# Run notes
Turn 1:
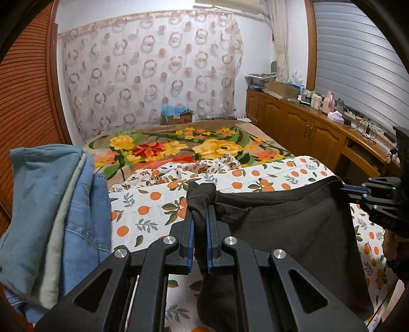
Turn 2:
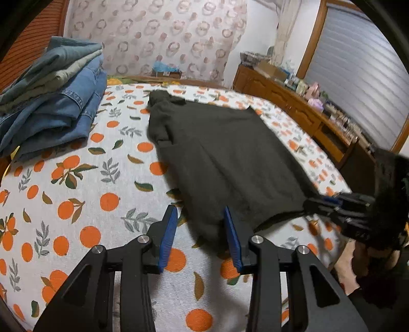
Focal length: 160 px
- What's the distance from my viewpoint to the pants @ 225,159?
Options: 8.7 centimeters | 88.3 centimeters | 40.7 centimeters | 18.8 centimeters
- 18.8 centimeters
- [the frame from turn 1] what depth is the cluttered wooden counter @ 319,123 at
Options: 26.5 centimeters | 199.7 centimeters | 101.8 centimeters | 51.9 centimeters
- 101.8 centimeters
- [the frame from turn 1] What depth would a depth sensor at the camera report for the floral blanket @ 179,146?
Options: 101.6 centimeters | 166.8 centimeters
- 101.6 centimeters
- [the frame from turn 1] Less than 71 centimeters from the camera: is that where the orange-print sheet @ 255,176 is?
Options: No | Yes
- Yes
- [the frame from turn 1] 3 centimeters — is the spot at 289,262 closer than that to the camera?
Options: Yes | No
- No
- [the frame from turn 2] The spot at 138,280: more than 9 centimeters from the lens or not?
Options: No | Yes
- No
